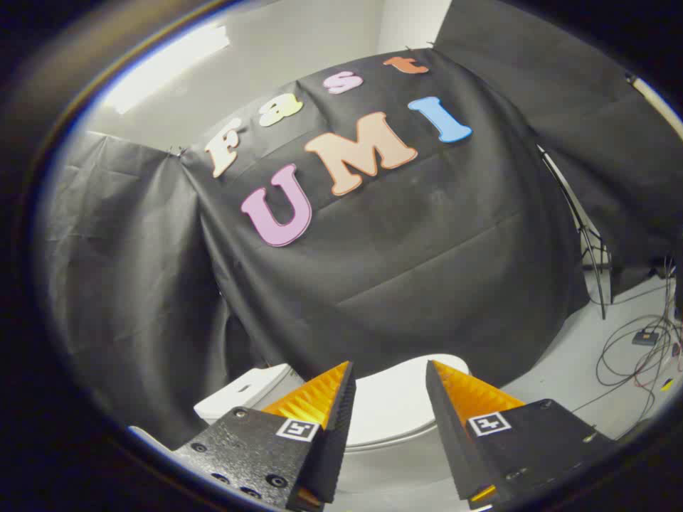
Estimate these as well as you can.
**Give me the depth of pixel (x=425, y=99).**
Around 78.5 centimeters

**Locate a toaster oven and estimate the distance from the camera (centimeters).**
Not in the image

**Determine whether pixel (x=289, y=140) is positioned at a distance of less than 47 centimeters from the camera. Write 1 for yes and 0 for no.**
0

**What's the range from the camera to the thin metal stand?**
Around 69.5 centimeters

